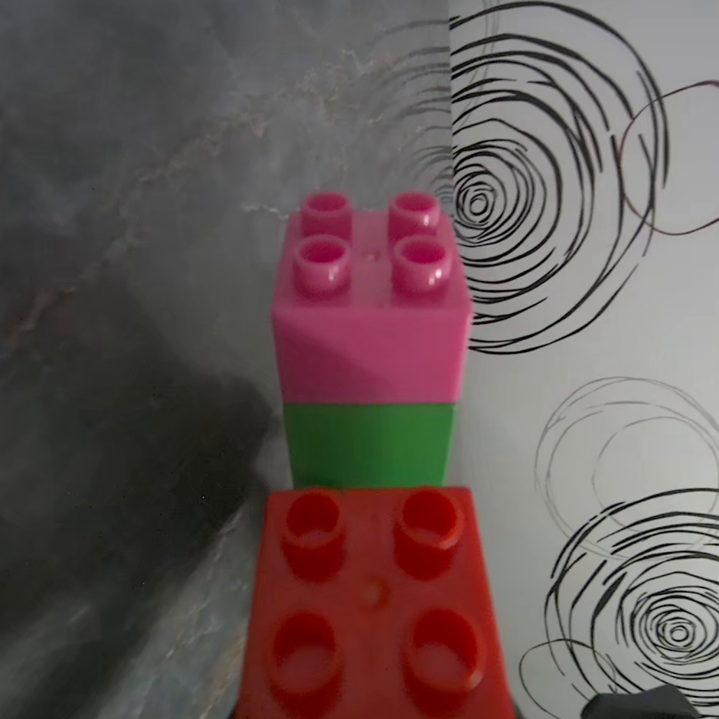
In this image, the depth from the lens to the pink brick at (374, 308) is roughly 0.078 meters.
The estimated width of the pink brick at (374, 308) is 0.030 meters.
